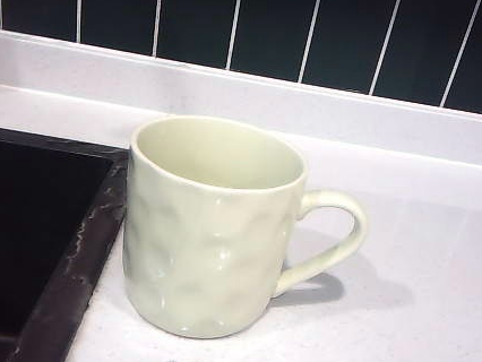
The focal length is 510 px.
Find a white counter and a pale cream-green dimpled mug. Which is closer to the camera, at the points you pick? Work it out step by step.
White counter: pixel (433, 334), depth ≈ 30.5 cm
Pale cream-green dimpled mug: pixel (213, 226), depth ≈ 23.1 cm
Compare the depths: 23.1 < 30.5
Closer to the camera: pale cream-green dimpled mug
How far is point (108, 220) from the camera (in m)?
0.350
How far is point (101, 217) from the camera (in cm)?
35.1
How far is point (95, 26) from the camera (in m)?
0.521
